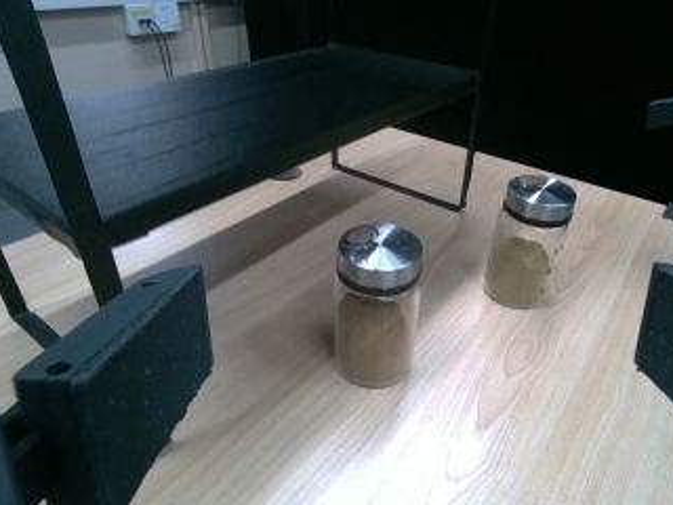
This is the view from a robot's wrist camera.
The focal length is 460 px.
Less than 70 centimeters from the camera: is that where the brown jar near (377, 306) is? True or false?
True
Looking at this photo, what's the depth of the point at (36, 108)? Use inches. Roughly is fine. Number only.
9
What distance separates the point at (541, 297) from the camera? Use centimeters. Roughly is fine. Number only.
50
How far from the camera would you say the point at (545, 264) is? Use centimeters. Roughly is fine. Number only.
47
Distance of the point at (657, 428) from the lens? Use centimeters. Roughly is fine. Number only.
37
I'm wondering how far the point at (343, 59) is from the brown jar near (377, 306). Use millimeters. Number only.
397
